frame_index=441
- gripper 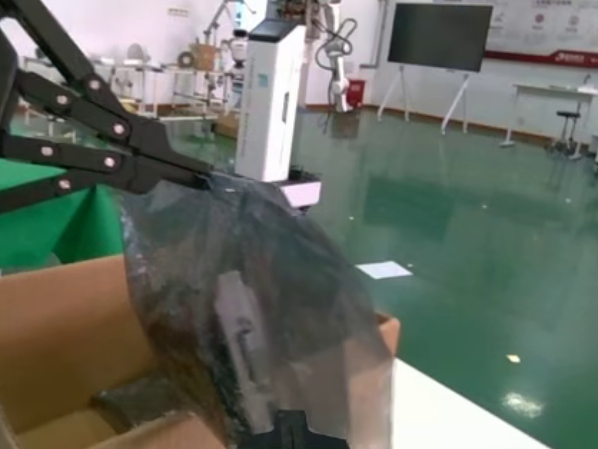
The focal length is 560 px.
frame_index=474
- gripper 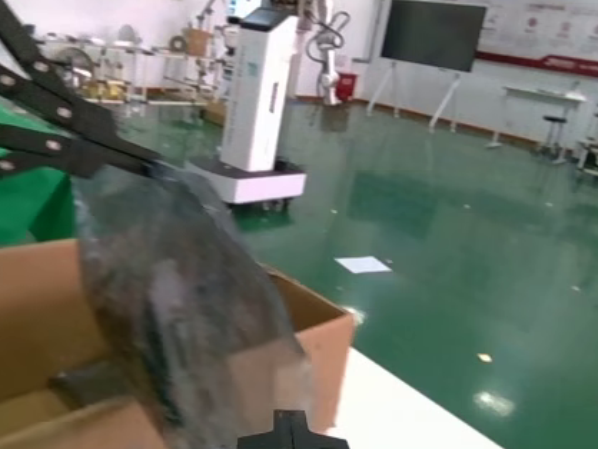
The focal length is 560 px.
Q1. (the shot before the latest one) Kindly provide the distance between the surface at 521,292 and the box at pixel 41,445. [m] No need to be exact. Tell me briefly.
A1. Looks like 2.7 metres.

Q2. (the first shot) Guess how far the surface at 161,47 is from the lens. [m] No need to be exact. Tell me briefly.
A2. 5.8 metres, roughly.

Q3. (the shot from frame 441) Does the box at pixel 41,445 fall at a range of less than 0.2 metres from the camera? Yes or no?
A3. No

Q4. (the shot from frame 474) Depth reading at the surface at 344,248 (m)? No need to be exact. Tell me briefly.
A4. It's about 3.1 metres away.

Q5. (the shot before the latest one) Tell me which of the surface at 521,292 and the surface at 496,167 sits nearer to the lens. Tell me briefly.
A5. Going with the surface at 521,292.

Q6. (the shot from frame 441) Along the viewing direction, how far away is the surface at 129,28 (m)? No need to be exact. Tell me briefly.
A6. That's 5.5 metres.

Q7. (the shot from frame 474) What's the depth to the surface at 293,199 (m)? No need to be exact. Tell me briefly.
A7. Approximately 3.8 metres.

